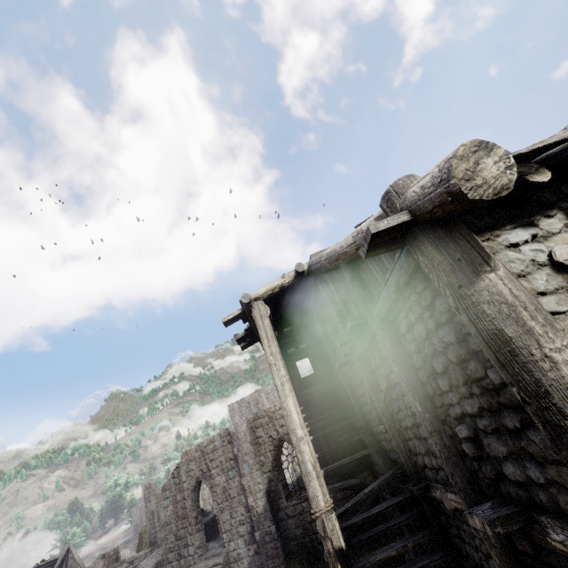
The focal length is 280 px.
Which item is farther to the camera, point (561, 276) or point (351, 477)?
point (351, 477)

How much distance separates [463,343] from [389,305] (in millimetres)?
1434

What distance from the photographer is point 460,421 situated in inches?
141

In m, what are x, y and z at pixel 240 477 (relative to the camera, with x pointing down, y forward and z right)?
(11.88, 17.48, -2.70)

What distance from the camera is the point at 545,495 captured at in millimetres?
2611

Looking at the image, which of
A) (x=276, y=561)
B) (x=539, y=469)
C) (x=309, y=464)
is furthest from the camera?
(x=276, y=561)

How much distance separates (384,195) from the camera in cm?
343

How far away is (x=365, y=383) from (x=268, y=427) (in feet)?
40.4

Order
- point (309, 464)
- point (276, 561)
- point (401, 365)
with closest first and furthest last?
point (401, 365), point (309, 464), point (276, 561)

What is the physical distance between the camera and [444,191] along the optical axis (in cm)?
246

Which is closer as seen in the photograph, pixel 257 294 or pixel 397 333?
pixel 397 333

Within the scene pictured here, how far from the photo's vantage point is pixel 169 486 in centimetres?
1952

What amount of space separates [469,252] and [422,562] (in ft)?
19.3

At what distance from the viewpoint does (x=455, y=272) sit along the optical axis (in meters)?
2.67

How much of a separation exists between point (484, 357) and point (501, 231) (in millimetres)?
1318

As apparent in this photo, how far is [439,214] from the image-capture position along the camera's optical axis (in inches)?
105

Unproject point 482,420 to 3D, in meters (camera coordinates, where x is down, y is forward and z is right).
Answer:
(1.51, 3.15, 2.20)

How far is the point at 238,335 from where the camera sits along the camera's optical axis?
1062cm

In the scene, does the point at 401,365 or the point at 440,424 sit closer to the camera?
the point at 440,424

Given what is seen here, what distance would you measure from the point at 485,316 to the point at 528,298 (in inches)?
13.7

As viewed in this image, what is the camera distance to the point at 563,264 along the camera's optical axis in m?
2.62

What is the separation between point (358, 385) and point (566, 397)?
6.46 m

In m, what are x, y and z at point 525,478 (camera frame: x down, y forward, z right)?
(1.91, 2.79, 2.37)
